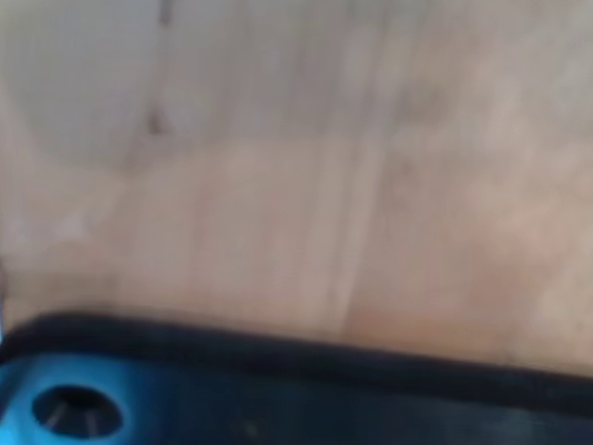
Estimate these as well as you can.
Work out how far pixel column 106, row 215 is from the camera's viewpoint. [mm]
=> 123
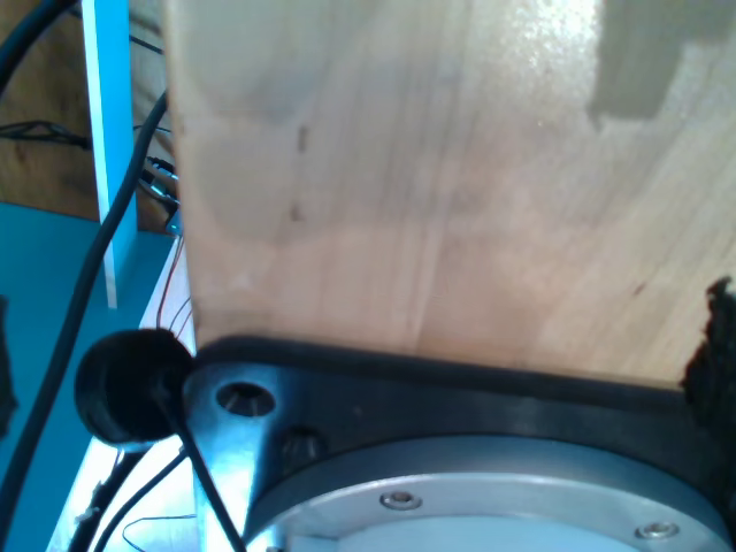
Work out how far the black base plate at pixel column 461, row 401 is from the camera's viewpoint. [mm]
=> 137
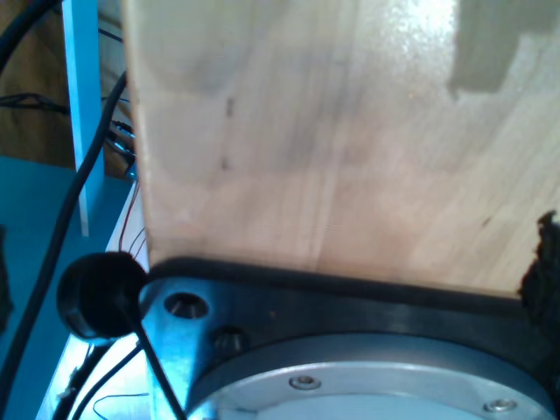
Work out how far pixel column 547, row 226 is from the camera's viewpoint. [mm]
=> 121
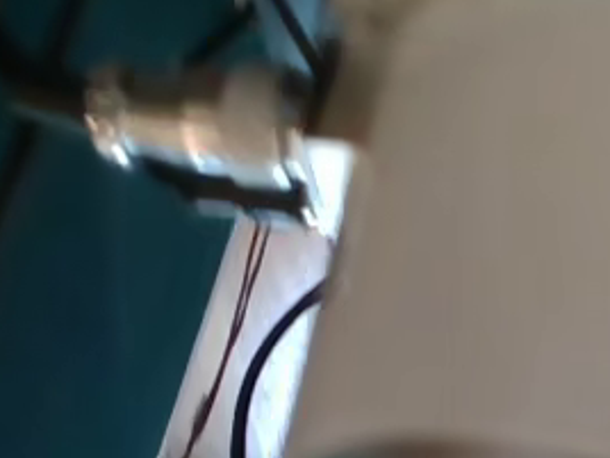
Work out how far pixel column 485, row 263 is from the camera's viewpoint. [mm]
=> 223
